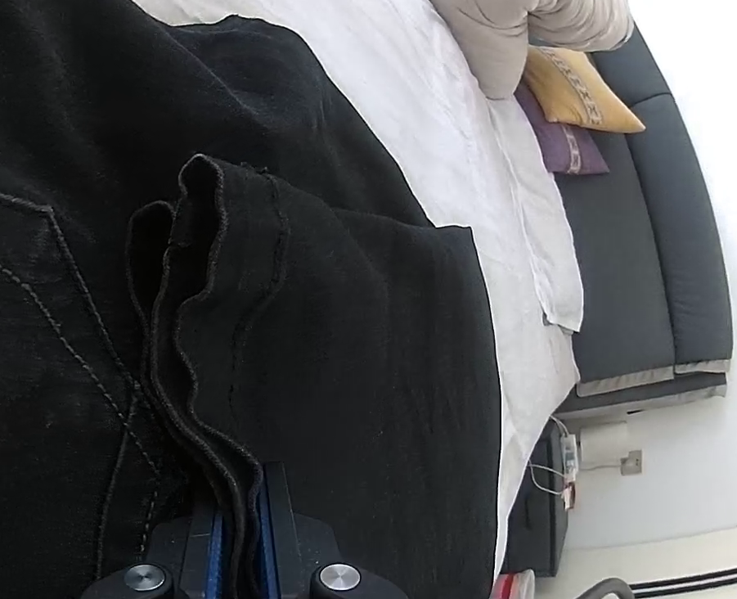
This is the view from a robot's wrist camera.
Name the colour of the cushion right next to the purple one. yellow
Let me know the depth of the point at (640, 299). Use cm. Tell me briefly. Roughly 152 centimetres.
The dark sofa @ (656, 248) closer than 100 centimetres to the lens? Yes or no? no
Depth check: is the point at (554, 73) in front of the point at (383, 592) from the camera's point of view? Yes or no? no
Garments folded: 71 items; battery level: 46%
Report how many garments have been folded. 71 items have been folded.
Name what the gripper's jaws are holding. black fabric garment
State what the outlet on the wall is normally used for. supplying electrical power
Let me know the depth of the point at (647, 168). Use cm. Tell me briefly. About 152 centimetres.
